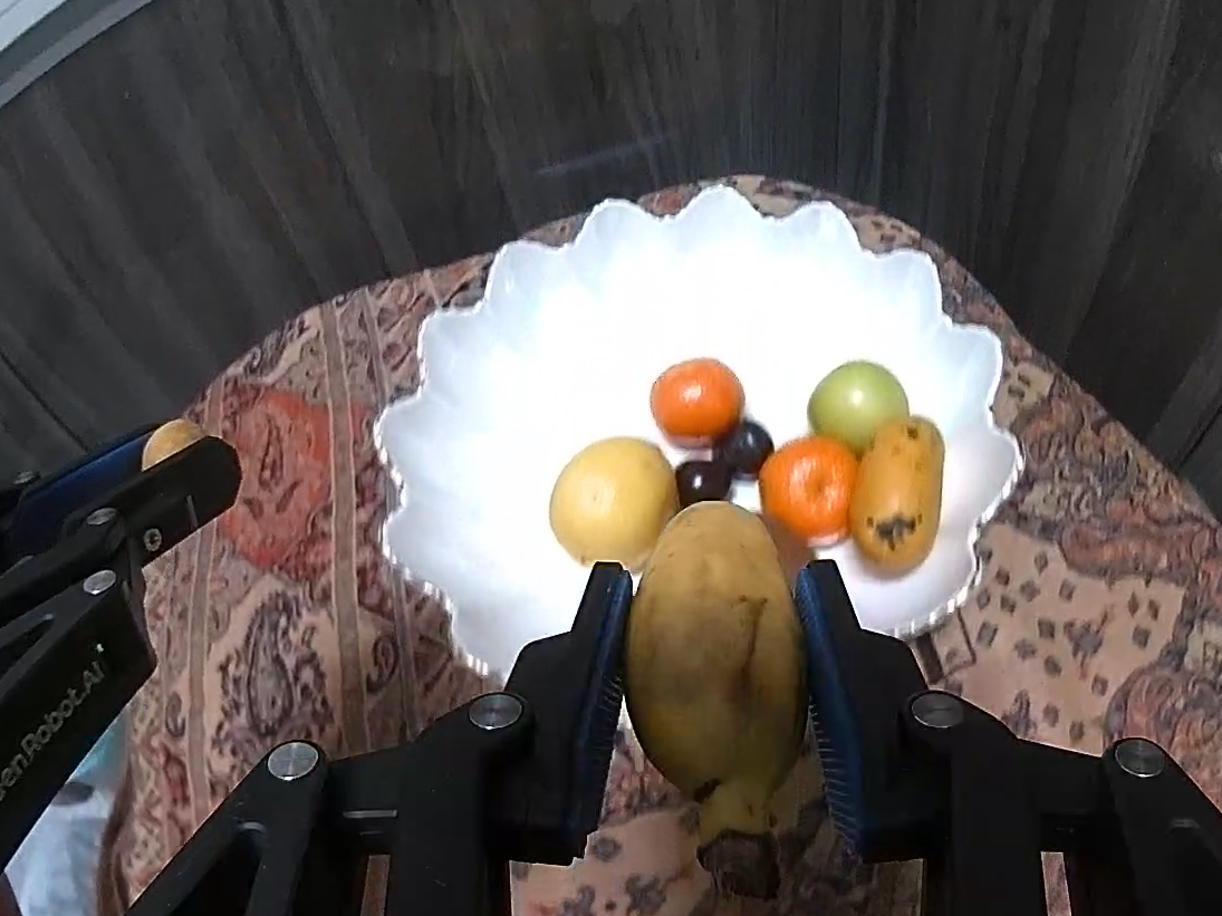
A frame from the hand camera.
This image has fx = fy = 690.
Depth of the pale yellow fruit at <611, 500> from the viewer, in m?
0.277 m

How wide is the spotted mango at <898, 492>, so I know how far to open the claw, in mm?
36 mm

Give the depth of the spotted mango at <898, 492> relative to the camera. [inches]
10.0 in

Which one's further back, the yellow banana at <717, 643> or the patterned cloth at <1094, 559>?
the patterned cloth

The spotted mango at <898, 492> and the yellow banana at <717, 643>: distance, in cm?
17.3 cm

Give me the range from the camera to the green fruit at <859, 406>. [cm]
30.4 cm

